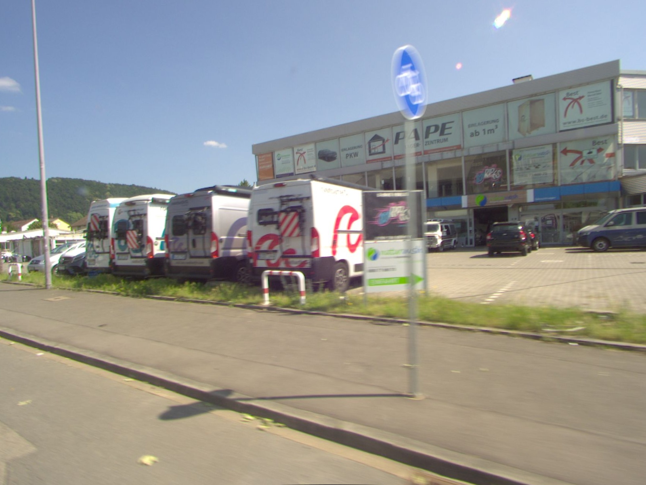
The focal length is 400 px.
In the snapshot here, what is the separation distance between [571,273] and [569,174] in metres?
17.9

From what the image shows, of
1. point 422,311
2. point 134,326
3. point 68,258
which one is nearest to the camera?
point 422,311

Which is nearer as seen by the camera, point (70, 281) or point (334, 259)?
point (334, 259)

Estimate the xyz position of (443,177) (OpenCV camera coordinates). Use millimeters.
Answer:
(11077, -5751, 36365)

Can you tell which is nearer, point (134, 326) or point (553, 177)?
point (134, 326)

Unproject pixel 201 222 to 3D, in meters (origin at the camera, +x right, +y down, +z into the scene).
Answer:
(-2.95, -0.47, 9.68)

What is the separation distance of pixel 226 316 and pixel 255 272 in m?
2.09

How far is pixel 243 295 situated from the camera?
850 centimetres

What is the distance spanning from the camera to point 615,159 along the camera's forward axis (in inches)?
962

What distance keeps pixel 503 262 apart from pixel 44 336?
1511cm

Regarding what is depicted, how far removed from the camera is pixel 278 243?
28.8 ft

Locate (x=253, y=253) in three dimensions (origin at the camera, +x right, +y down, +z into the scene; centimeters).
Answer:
(-160, 24, 917)

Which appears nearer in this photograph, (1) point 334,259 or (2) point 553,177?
(1) point 334,259

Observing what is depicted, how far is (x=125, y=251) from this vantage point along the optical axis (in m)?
12.2

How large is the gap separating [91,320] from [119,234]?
17.5 feet

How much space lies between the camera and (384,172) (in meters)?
36.6

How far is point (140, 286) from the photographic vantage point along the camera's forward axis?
33.2 ft

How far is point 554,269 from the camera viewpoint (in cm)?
1273

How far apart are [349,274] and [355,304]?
7.53ft

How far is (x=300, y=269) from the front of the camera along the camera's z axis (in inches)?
327

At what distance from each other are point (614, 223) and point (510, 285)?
43.0ft

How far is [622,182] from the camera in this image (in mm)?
25429

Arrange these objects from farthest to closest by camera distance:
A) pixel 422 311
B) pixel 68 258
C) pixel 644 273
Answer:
pixel 68 258 → pixel 644 273 → pixel 422 311
